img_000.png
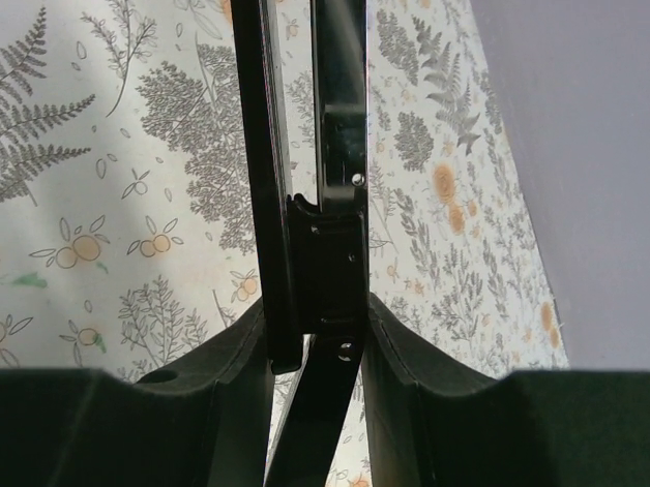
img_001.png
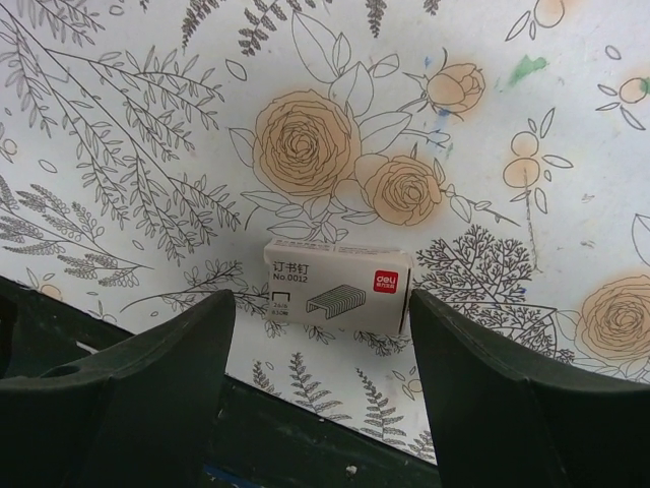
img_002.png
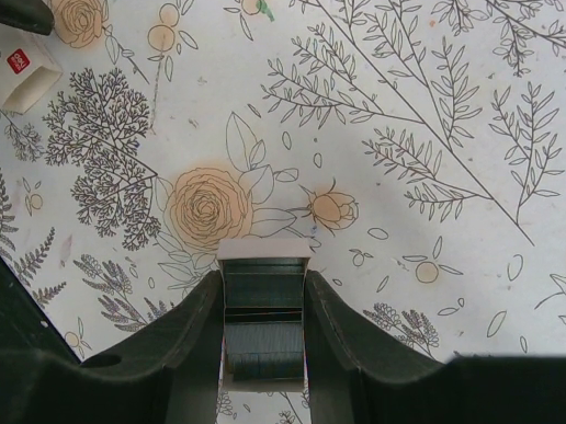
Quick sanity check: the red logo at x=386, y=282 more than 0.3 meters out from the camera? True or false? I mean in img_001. false
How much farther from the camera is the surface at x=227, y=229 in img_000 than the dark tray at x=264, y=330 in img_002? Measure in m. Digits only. 0.107
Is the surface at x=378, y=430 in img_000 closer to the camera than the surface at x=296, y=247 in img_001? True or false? true
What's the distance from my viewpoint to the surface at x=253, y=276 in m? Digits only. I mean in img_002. 0.136
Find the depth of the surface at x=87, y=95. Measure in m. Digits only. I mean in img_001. 0.150
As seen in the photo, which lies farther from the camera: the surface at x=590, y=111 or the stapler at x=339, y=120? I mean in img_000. surface at x=590, y=111
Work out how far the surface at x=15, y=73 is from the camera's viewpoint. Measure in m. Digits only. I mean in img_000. 0.184
